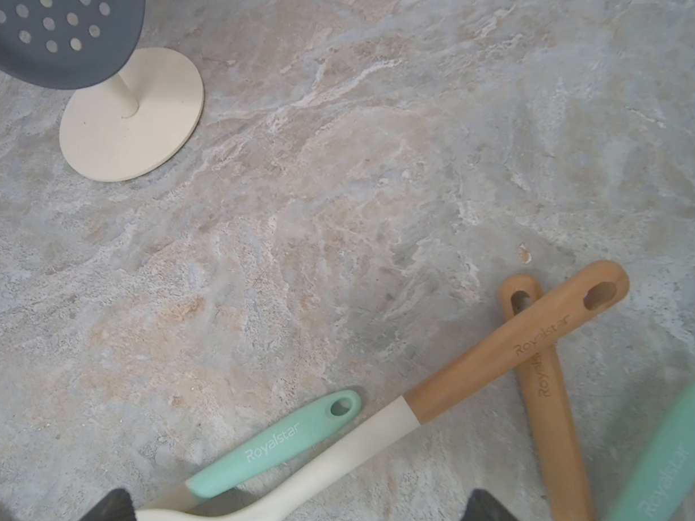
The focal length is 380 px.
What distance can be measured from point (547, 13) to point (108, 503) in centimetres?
40.9

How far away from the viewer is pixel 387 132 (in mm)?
310

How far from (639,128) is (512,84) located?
0.283ft

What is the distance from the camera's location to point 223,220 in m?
0.29

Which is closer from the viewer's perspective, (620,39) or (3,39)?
(3,39)

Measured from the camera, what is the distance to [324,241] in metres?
0.28

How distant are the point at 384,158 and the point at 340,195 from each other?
44 mm

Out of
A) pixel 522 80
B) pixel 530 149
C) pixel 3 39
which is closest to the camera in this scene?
pixel 3 39

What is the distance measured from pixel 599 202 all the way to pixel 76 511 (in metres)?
0.39

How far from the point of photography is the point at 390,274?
26.5 cm

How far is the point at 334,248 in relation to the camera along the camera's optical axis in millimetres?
275

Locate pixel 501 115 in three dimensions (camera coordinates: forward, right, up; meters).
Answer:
(0.307, 0.110, 0.098)

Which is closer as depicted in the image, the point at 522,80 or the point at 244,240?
the point at 244,240

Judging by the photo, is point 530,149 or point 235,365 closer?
point 235,365

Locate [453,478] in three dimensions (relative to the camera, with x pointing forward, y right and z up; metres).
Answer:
(0.218, 0.058, -0.115)

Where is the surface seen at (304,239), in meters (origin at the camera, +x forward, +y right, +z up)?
(0.280, -0.034, 0.013)

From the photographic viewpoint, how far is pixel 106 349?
0.26m

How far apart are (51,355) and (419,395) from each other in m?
0.27

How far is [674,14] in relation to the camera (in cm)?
33.0

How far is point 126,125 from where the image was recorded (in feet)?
1.10

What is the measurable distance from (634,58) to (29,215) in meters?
0.49

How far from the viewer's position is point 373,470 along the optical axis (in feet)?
0.72

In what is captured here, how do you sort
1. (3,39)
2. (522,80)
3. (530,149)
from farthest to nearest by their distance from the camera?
(522,80)
(530,149)
(3,39)
